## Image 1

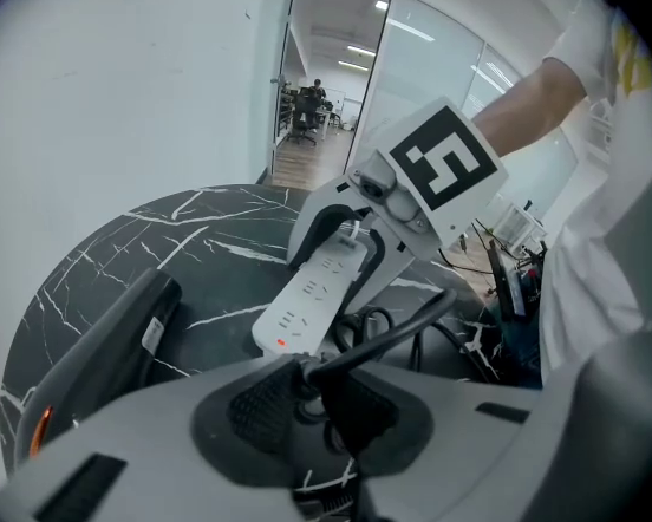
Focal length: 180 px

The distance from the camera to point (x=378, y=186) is 0.121 m.
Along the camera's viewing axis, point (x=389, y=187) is 0.117 m out.
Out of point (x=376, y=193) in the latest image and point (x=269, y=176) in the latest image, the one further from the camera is point (x=269, y=176) in the latest image.
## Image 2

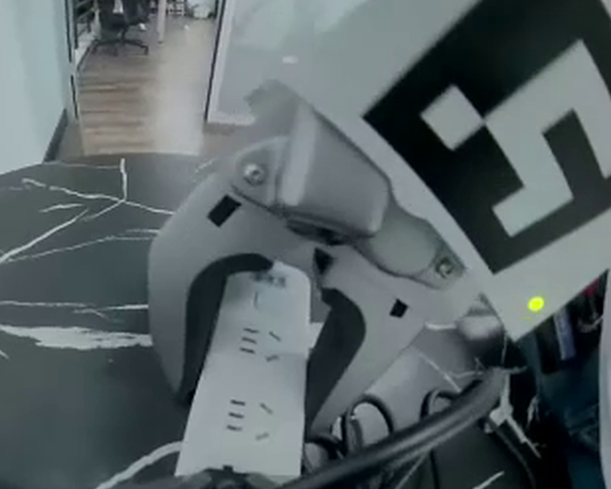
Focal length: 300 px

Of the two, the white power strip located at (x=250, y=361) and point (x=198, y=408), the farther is the white power strip located at (x=250, y=361).
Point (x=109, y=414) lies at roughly 0.111 m from the camera.
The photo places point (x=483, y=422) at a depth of 0.217 m.
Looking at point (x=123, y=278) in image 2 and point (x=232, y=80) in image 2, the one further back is point (x=232, y=80) in image 2.
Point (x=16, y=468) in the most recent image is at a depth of 0.069 m.
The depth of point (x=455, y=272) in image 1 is 0.316 m.
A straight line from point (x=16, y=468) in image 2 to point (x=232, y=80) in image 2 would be 2.245 m long.
